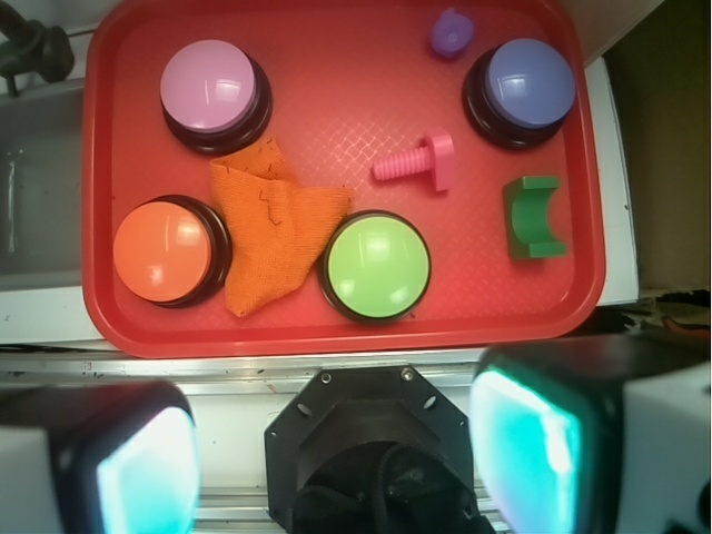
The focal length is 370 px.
| estimated depth of the green button | 0.245 m |
| true distance the spot at (147, 69) to the pink button at (213, 89) | 0.081 m |
| purple-blue button in frame | yes |
